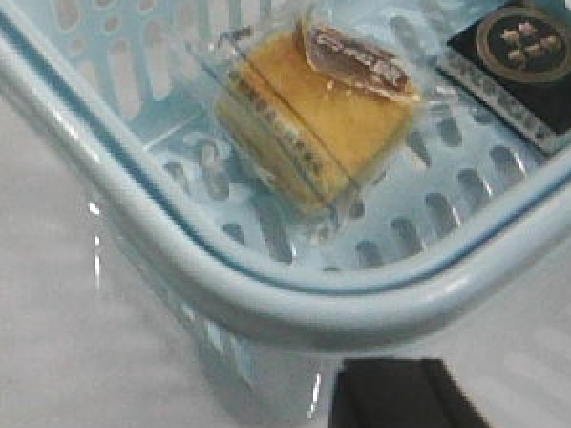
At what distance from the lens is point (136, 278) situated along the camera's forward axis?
0.441 metres

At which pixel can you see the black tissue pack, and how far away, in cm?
[533, 65], 46.8 cm

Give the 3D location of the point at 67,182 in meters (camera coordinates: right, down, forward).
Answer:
(-0.110, -0.016, 0.467)

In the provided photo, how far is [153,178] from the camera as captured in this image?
249mm

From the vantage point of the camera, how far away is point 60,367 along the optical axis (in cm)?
41.7

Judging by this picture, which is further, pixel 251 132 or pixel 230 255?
pixel 251 132

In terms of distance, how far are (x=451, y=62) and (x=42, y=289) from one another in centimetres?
23.2

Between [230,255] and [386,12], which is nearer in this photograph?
[230,255]

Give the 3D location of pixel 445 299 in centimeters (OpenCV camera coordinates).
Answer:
(3.9, 2.1, 23.9)

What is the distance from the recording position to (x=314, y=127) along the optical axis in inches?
16.53

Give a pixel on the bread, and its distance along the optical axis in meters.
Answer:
(317, 111), 0.423 meters

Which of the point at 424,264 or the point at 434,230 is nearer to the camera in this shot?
the point at 424,264

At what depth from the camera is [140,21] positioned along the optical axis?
1.353ft

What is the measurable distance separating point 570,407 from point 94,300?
21.3 cm

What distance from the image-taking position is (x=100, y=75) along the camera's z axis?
41.8 centimetres

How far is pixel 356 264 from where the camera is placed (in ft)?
1.451

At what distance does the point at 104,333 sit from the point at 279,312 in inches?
8.39

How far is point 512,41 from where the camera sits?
47.5 cm

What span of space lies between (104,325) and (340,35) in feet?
0.575
